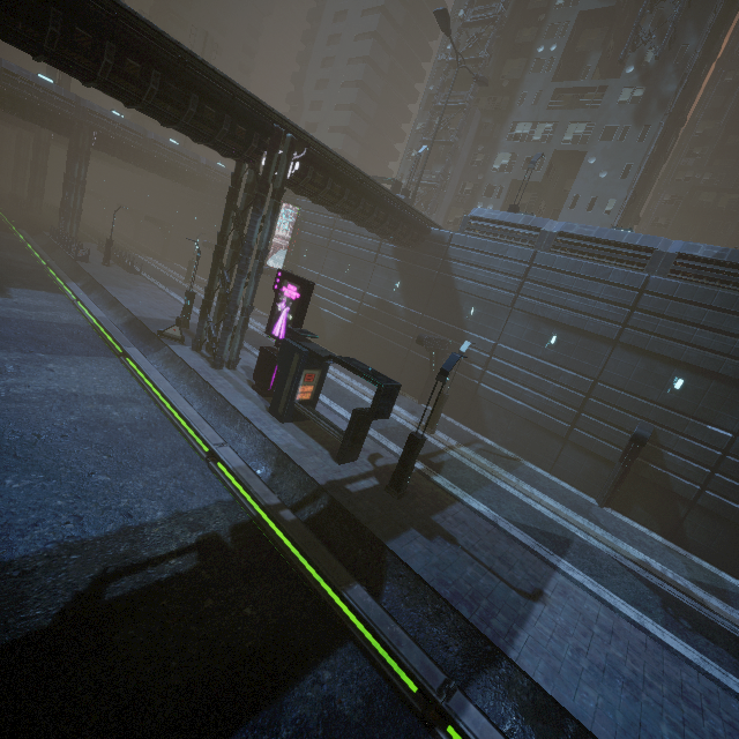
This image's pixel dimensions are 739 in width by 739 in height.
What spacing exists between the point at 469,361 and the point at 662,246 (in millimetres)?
11852

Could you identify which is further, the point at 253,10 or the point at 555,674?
the point at 253,10

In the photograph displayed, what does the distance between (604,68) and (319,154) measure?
36087 millimetres

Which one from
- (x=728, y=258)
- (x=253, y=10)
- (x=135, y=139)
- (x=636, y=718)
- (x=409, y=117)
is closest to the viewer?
(x=636, y=718)

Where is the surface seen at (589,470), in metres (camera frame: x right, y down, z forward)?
(12.20, 5.61, 20.50)

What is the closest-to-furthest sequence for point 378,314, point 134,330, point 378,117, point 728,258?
point 728,258 < point 134,330 < point 378,314 < point 378,117

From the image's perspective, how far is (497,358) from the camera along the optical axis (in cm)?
2389

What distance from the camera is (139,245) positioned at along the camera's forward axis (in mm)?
57438

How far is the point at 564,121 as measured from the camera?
34719mm

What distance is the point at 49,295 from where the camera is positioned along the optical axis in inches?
986

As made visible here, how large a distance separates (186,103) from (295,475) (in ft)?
46.9

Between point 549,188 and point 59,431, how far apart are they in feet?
143

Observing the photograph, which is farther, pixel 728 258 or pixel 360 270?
pixel 360 270

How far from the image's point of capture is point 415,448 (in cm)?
1297

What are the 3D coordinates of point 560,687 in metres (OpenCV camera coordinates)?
(4.32, 7.19, 8.35)

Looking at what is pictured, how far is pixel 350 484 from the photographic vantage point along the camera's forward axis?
43.9ft

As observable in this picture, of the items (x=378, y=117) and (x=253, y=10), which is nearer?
(x=378, y=117)

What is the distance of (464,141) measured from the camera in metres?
39.3

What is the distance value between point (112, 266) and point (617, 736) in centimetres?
4464

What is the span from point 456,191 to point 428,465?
35.1 metres

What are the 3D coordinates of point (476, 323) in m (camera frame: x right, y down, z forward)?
(7.18, -3.06, 24.83)

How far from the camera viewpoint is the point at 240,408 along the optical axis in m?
16.2

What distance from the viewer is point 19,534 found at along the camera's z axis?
28.3ft
